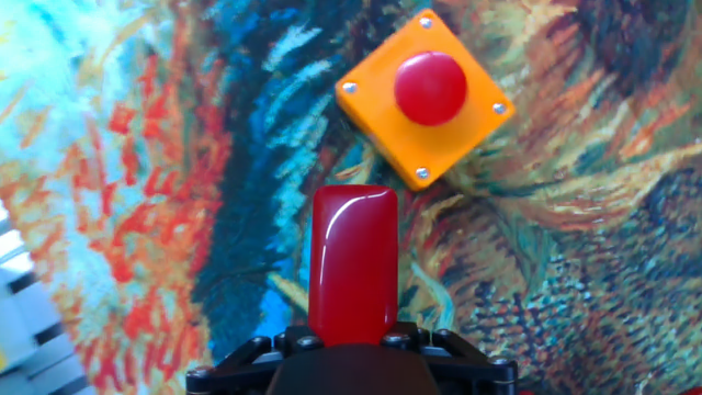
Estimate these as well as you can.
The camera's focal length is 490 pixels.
Along the camera's viewing axis, the spot at pixel (184, 139) is 35 cm out.
As far as I can tell, the spot at pixel (361, 49) is 35 cm from the camera.
Along the camera's viewing axis, the spot at pixel (260, 137) is 35 cm out.
From the viewpoint of this photo, the spot at pixel (609, 55) is 35 cm away.
Measured point to point, the spot at pixel (260, 137) and the spot at pixel (184, 139) are 5 cm apart.
